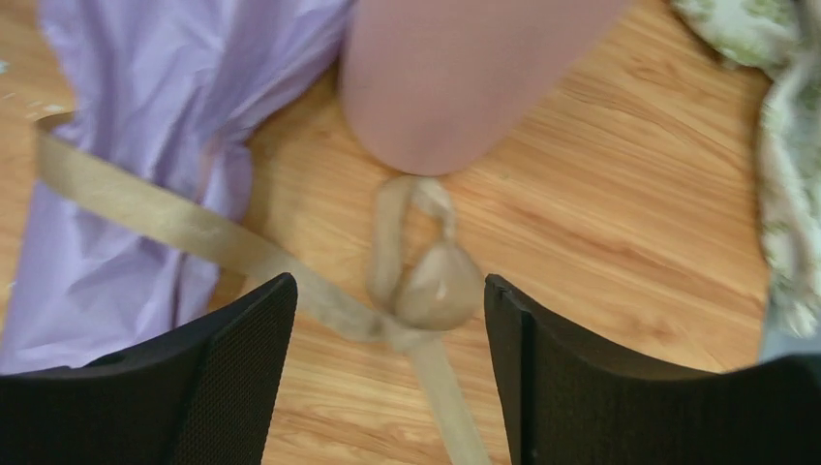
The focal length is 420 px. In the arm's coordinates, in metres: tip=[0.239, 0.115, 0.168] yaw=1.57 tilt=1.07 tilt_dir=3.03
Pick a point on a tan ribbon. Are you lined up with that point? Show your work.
Tan ribbon: at (429, 300)
Spot straight below the gripper: (355, 297)
Error right in the image ~ 0.054 m
Error up in the image ~ -0.002 m
Image right, in the arm's axes = (cos(yaw), sin(yaw)) = (cos(1.57), sin(1.57)) = (0.001, 1.000)
Image up, in the arm's axes = (-sin(yaw), cos(yaw)) = (-1.000, 0.001)
Move = error right * image right + error up * image up = 0.054 * (0.001, 1.000) + (-0.002) * (-1.000, 0.001) = (0.002, 0.054) m
Goal = tip + move = (0.239, 0.115) + (0.002, 0.054) = (0.241, 0.169) m
Length of the move = sqrt(0.002**2 + 0.054**2) = 0.054 m
Lined up (within 0.02 m)? 0.054 >= 0.02, so no
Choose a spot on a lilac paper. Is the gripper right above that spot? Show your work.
Lilac paper: at (183, 68)
Spot straight below the gripper: (355, 297)
Error right in the image ~ -0.108 m
Error up in the image ~ 0.127 m
Image right, in the arm's axes = (cos(yaw), sin(yaw)) = (cos(1.57), sin(1.57)) = (0.001, 1.000)
Image up, in the arm's axes = (-sin(yaw), cos(yaw)) = (-1.000, 0.001)
Move = error right * image right + error up * image up = -0.108 * (0.001, 1.000) + 0.127 * (-1.000, 0.001) = (-0.127, -0.108) m
Goal = tip + move = (0.239, 0.115) + (-0.127, -0.108) = (0.112, 0.007) m
Length of the move = sqrt((-0.127)**2 + (-0.108)**2) = 0.167 m
Lined up (within 0.02 m)? 0.167 >= 0.02, so no
